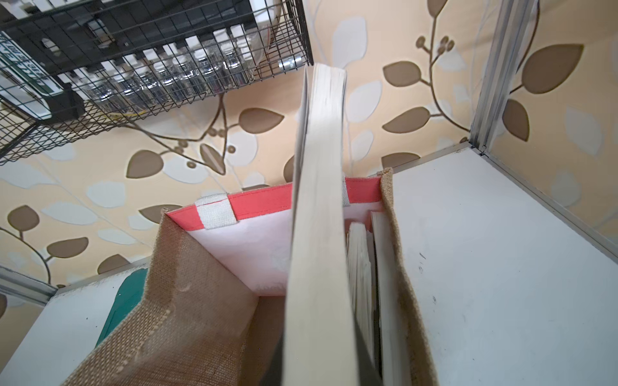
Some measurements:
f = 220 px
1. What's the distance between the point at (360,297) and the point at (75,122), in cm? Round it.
37 cm
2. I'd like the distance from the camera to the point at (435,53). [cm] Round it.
39 cm
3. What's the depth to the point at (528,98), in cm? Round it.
41 cm
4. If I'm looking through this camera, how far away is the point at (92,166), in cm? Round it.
41 cm
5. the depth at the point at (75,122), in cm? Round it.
26 cm
